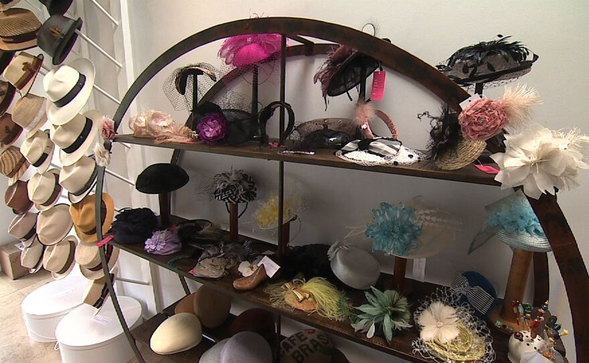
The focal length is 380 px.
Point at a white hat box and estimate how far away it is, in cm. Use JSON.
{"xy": [51, 306], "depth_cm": 231.7}
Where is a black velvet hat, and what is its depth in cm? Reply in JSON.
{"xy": [161, 179], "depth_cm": 174.6}
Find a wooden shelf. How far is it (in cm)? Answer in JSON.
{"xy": [320, 159], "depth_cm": 112.8}
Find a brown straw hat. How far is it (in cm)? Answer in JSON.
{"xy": [460, 155], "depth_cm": 99.3}
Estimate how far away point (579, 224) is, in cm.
117.1
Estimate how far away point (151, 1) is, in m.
1.816
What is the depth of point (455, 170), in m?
1.000
